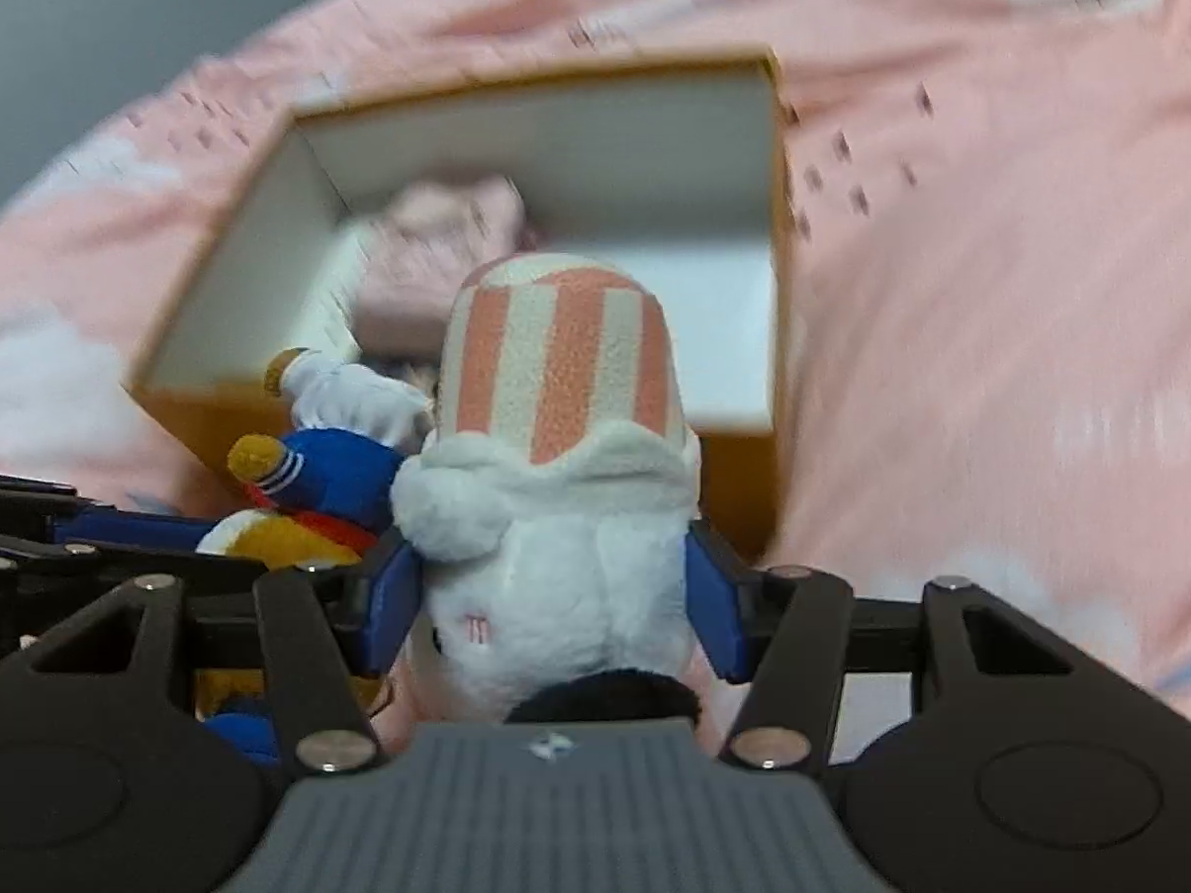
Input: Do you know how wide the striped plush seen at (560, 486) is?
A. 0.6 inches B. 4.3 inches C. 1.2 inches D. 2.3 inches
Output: D.
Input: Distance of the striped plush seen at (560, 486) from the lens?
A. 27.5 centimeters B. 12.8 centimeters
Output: B.
